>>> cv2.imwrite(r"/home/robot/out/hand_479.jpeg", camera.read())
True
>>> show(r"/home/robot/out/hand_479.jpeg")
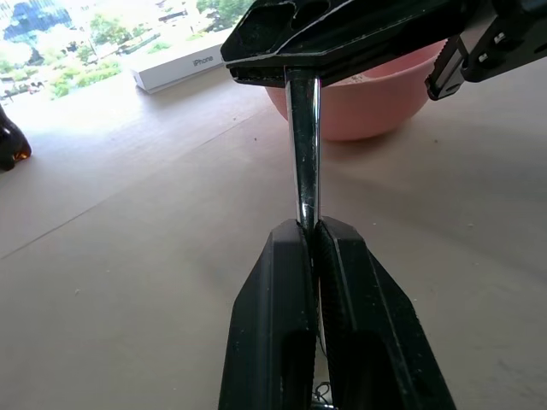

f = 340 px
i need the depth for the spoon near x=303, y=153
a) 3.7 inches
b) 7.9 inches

a) 3.7 inches

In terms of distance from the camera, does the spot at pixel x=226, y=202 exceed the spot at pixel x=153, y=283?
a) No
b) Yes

b) Yes

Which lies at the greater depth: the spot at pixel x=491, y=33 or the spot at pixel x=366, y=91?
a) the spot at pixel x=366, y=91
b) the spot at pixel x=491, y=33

a) the spot at pixel x=366, y=91

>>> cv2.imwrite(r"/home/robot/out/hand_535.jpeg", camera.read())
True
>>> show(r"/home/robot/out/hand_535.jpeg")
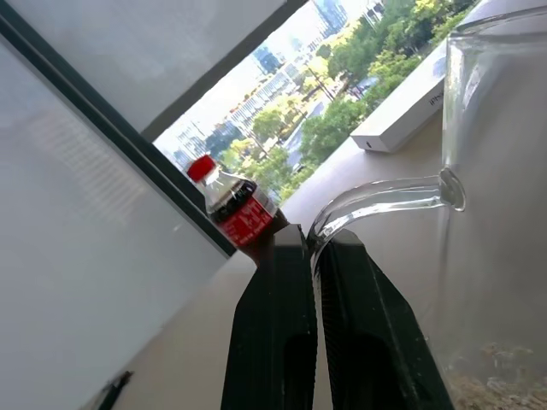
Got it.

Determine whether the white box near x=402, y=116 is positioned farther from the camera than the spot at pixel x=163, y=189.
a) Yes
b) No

b) No

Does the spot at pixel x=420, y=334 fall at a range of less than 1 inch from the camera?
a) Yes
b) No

b) No

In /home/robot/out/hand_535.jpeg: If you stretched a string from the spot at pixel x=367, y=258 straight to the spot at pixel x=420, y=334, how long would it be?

0.8 inches.

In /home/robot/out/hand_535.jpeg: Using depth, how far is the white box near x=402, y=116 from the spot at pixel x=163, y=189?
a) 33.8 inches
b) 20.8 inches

b) 20.8 inches

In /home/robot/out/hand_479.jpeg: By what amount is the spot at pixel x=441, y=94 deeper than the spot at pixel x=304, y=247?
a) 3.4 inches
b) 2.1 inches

a) 3.4 inches

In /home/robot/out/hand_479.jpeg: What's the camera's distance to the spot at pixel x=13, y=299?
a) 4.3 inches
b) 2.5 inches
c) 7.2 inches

c) 7.2 inches

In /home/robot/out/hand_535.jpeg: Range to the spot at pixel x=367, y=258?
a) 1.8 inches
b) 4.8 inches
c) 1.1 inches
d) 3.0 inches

d) 3.0 inches

